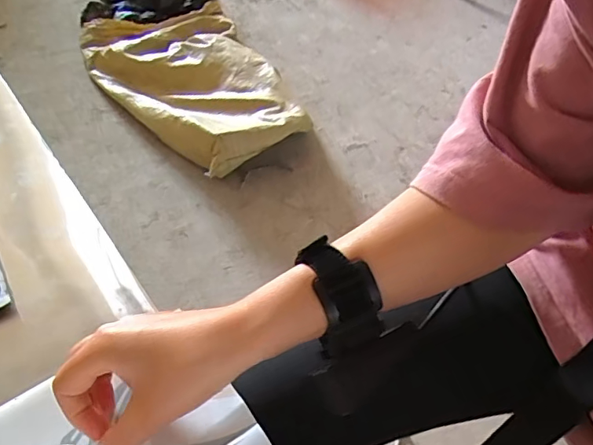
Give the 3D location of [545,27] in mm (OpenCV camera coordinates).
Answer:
(130, -102, 270)

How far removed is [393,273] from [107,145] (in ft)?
3.891

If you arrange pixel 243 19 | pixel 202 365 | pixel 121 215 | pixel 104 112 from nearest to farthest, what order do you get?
pixel 202 365
pixel 121 215
pixel 104 112
pixel 243 19

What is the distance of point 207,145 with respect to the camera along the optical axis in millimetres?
1219

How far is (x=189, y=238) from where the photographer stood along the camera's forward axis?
1105 millimetres

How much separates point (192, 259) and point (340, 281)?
799 mm

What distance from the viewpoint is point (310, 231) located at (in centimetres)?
115.5

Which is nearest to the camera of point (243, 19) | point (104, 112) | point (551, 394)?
point (551, 394)

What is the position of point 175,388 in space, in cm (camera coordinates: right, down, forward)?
(-6.8, 9.2, 26.6)

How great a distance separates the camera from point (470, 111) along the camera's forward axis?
0.319m

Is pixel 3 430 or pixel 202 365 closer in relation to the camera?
pixel 202 365

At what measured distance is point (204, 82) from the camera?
1459 millimetres

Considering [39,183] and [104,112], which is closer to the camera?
[39,183]

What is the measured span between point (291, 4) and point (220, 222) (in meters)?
1.351

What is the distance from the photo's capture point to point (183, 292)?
3.187 ft

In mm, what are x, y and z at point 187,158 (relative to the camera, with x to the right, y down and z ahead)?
(-300, -175, 1309)

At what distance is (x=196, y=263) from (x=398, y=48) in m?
1.279

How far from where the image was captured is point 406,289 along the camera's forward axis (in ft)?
1.024

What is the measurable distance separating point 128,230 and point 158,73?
611 mm

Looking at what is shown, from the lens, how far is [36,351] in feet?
1.219

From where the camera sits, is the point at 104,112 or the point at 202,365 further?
the point at 104,112

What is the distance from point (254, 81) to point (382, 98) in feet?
1.522

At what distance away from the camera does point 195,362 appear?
26.6 centimetres
